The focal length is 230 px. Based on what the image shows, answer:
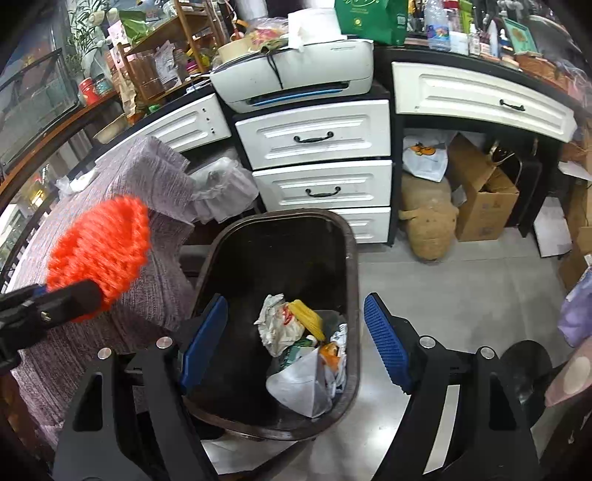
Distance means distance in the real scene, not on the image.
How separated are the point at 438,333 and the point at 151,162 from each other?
0.898 meters

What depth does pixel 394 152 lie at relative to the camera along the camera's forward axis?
0.587m

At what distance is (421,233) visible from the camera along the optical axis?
721 millimetres

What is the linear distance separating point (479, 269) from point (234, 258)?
92.5cm

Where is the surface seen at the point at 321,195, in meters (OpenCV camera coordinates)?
(0.076, -0.139, 0.704)

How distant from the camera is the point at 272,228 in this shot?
1.199ft

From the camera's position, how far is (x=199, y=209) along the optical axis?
0.807 m

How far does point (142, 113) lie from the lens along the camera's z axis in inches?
25.03

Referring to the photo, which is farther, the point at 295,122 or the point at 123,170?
the point at 295,122

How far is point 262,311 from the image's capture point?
44.3cm

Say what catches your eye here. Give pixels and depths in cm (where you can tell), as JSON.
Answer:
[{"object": "printer", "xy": [296, 74], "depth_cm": 43.1}, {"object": "bin", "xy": [352, 259], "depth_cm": 26.3}, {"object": "white bag", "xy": [300, 385], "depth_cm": 30.7}, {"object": "yellow foam net", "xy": [309, 318]}, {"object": "stuffed animal", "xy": [429, 226], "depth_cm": 69.8}]

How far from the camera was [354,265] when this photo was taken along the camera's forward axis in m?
0.257

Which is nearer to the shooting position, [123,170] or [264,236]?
[123,170]

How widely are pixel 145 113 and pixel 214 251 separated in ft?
2.557

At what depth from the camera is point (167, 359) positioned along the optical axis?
0.211 feet

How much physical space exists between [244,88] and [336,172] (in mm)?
359

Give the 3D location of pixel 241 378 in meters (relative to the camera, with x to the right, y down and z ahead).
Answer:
(-0.099, 0.245, 0.341)

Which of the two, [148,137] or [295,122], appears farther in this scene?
[295,122]
